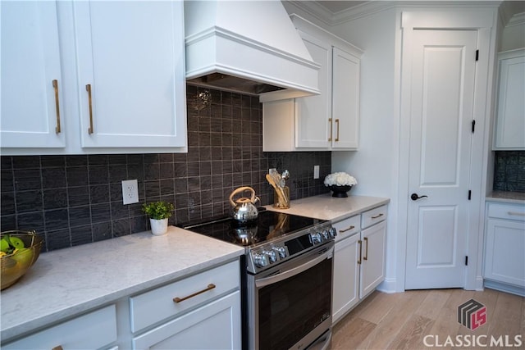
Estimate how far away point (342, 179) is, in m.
2.766
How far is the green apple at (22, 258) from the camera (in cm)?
98.6
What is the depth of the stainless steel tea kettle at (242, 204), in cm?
181.7
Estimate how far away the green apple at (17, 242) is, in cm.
104.9
